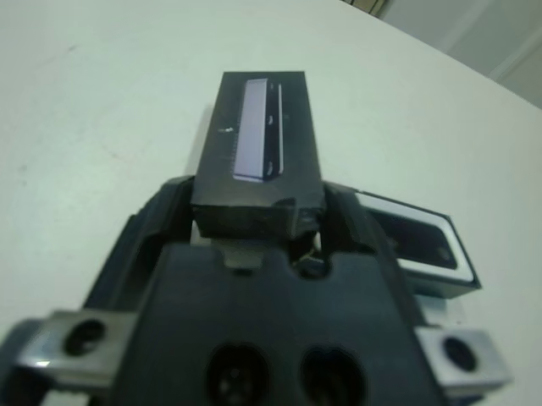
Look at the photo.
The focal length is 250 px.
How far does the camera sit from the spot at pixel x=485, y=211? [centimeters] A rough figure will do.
22 cm
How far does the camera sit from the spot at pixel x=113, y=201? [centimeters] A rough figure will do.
11 cm
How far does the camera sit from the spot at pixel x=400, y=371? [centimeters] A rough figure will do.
4 cm
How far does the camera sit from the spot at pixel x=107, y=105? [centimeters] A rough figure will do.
14 cm
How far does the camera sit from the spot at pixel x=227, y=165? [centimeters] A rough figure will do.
10 cm
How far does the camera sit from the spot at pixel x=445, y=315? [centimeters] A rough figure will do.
14 cm
